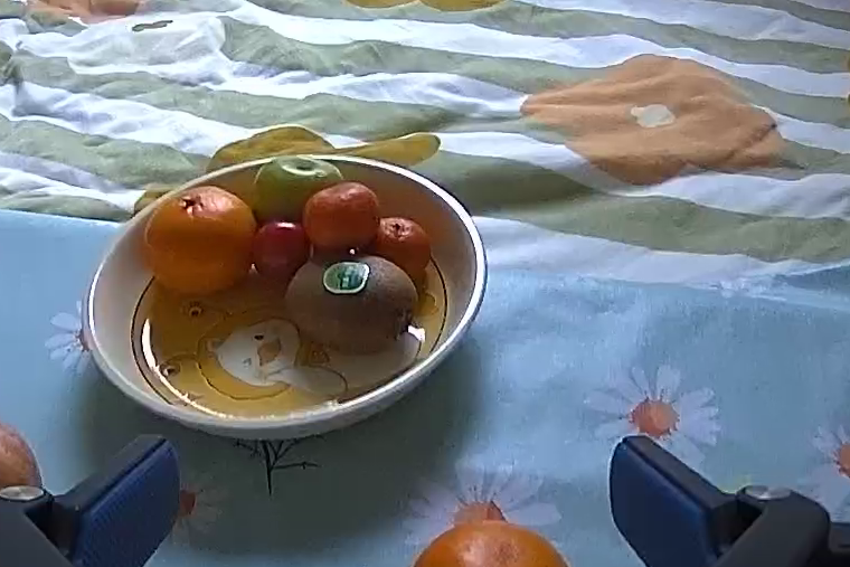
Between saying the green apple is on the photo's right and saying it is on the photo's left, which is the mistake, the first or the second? the first
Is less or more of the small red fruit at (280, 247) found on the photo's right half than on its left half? less
